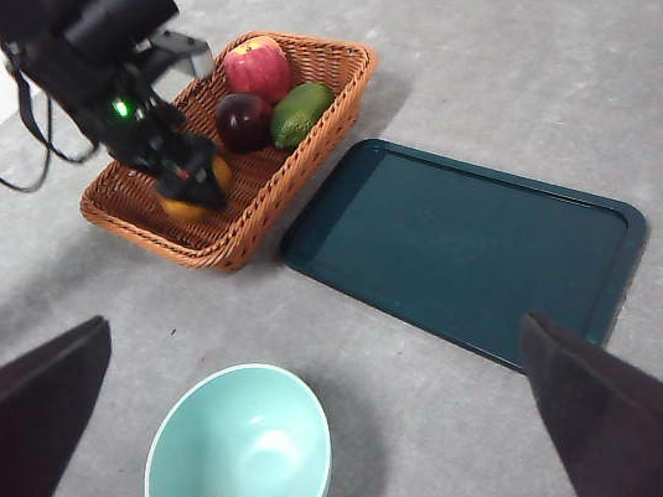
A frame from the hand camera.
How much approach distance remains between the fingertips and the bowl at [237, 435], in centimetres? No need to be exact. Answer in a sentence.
To be level with the bowl, the gripper must still advance 21 centimetres.
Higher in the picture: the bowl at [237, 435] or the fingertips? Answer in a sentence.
In the picture, the fingertips appear higher than the bowl at [237, 435].
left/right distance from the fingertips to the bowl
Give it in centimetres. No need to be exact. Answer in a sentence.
Compared with the fingertips, the bowl sits off to the side by 6 centimetres to the left.
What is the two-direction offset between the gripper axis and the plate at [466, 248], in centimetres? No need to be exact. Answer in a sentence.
To center the plate at [466, 248] on the tool axis, the gripper moves 12 centimetres to the right and 13 centimetres down.
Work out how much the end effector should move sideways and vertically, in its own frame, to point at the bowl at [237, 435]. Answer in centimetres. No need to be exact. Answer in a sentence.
To center the bowl at [237, 435] on the tool axis, the gripper moves 6 centimetres to the left and 23 centimetres down.
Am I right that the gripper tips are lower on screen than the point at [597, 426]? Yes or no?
No.
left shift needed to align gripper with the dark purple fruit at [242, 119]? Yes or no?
Yes
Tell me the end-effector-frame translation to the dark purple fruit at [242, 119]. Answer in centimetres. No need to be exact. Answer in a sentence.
Using the gripper's own axes, the move from the fingertips to the dark purple fruit at [242, 119] is 7 centimetres to the left, 5 centimetres down and 43 centimetres forward.
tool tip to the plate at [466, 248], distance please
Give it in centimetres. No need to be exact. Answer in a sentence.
Measured from the fingertips, the plate is 35 centimetres away.
